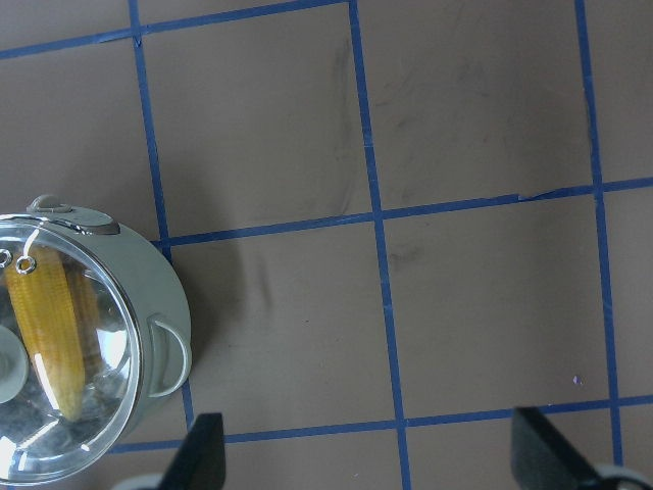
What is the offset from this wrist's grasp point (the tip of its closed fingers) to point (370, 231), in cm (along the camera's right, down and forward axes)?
(3.2, -7.2, 36.6)

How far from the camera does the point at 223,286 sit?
540 millimetres

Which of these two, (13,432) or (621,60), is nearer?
(13,432)

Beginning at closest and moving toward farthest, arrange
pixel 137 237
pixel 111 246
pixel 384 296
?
pixel 111 246, pixel 137 237, pixel 384 296

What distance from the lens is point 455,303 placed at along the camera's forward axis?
525mm

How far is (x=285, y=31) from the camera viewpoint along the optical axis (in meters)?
0.51

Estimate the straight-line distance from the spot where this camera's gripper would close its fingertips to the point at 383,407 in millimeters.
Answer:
404

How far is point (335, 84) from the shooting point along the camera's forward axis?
0.52m

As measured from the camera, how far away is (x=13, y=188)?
545 millimetres

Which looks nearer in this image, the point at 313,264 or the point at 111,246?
the point at 111,246

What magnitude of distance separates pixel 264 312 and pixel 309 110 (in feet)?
0.76

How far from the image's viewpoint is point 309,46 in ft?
1.69

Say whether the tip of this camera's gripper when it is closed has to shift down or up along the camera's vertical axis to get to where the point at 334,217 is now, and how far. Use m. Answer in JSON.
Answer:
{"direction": "up", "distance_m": 0.087}

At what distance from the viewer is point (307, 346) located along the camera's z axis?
1.768 ft

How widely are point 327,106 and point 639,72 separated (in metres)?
0.33

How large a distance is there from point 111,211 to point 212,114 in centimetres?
16.2

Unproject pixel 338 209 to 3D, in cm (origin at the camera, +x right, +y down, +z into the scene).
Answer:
(0.6, -3.6, 52.6)

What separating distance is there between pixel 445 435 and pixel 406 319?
0.464 ft

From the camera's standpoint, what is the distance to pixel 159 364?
0.43 meters

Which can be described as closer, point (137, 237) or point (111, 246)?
point (111, 246)

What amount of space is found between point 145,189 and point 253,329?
0.20 meters

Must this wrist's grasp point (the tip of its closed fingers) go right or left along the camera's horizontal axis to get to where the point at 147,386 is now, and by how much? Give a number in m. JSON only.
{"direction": "left", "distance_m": 0.177}

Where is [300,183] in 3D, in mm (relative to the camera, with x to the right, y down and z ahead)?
(-36, -65, 526)

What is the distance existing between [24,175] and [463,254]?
0.51m

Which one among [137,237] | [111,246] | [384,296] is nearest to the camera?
[111,246]

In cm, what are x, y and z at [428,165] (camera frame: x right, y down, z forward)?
(10.4, -8.3, 51.6)

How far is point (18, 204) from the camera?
54.7 centimetres
